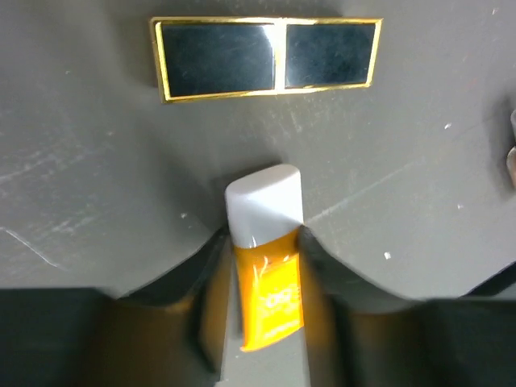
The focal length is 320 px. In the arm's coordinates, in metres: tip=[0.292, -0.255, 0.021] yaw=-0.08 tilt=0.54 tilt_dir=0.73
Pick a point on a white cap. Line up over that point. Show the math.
White cap: pixel (264, 201)
Where the gripper would land: (264, 234)
Gap right in the image ~ -0.005 m
Gap up in the image ~ 0.025 m
Image right, in the arm's axes = (cos(yaw), sin(yaw)) = (cos(-0.08), sin(-0.08)) = (0.997, -0.080)
Image up, in the arm's axes = (-sin(yaw), cos(yaw)) = (0.080, 0.997)
Move = gap right * image right + gap up * image up = -0.005 * (0.997, -0.080) + 0.025 * (0.080, 0.997) = (-0.003, 0.025) m
Target = tip + move = (0.292, -0.255) + (-0.003, 0.025) = (0.289, -0.230) m
Distance to move = sqrt((-0.003)**2 + 0.025**2) = 0.025 m
Lined up before moving (within 0.02 m)? 0.025 >= 0.02, so no
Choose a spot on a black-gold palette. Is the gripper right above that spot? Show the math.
Black-gold palette: pixel (208, 56)
Where the gripper would land: (264, 234)
Gap right in the image ~ -0.024 m
Gap up in the image ~ 0.079 m
Image right, in the arm's axes = (cos(yaw), sin(yaw)) = (cos(-0.08), sin(-0.08)) = (0.997, -0.080)
Image up, in the arm's axes = (-sin(yaw), cos(yaw)) = (0.080, 0.997)
Move = gap right * image right + gap up * image up = -0.024 * (0.997, -0.080) + 0.079 * (0.080, 0.997) = (-0.018, 0.081) m
Target = tip + move = (0.292, -0.255) + (-0.018, 0.081) = (0.274, -0.174) m
Distance to move = sqrt((-0.018)**2 + 0.081**2) = 0.083 m
Lined up (within 0.02 m)? 0.083 >= 0.02, so no
